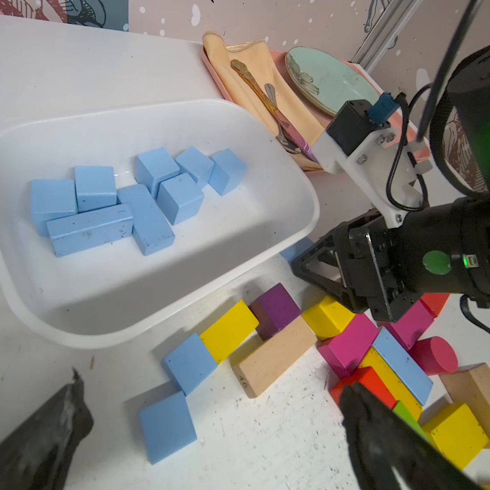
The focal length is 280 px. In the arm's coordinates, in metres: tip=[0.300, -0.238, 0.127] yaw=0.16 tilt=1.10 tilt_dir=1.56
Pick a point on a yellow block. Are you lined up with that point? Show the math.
Yellow block: pixel (230, 330)
Going straight down, the gripper lands at: (160, 417)
Offset right in the image ≈ 0.050 m
Offset up in the image ≈ 0.056 m
Image right, in the arm's axes = (cos(yaw), sin(yaw)) = (cos(0.16), sin(0.16)) = (0.987, 0.159)
Image up, in the arm's axes = (-sin(yaw), cos(yaw)) = (-0.159, 0.987)
Move = offset right × image right + offset up × image up = 0.050 × (0.987, 0.159) + 0.056 × (-0.159, 0.987) = (0.040, 0.063) m
New position = tip + move = (0.300, -0.238) + (0.040, 0.063) = (0.340, -0.175) m
Distance to move = √(0.040² + 0.063²) = 0.075 m
Lined up (within 0.02 m)? 0.075 ≥ 0.02, so no
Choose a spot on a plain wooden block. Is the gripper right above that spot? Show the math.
Plain wooden block: pixel (472, 386)
Going straight down, the gripper lands at: (160, 417)
Offset right in the image ≈ 0.280 m
Offset up in the image ≈ 0.026 m
Image right, in the arm's axes = (cos(yaw), sin(yaw)) = (cos(0.16), sin(0.16)) = (0.987, 0.159)
Image up, in the arm's axes = (-sin(yaw), cos(yaw)) = (-0.159, 0.987)
Move = offset right × image right + offset up × image up = 0.280 × (0.987, 0.159) + 0.026 × (-0.159, 0.987) = (0.272, 0.070) m
New position = tip + move = (0.300, -0.238) + (0.272, 0.070) = (0.572, -0.168) m
Distance to move = √(0.272² + 0.070²) = 0.281 m
Lined up (within 0.02 m)? 0.281 ≥ 0.02, so no
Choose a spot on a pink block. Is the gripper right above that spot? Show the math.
Pink block: pixel (344, 349)
Going straight down, the gripper lands at: (160, 417)
Offset right in the image ≈ 0.155 m
Offset up in the image ≈ 0.049 m
Image right, in the arm's axes = (cos(yaw), sin(yaw)) = (cos(0.16), sin(0.16)) = (0.987, 0.159)
Image up, in the arm's axes = (-sin(yaw), cos(yaw)) = (-0.159, 0.987)
Move = offset right × image right + offset up × image up = 0.155 × (0.987, 0.159) + 0.049 × (-0.159, 0.987) = (0.145, 0.073) m
New position = tip + move = (0.300, -0.238) + (0.145, 0.073) = (0.445, -0.165) m
Distance to move = √(0.145² + 0.073²) = 0.162 m
Lined up (within 0.02 m)? 0.162 ≥ 0.02, so no
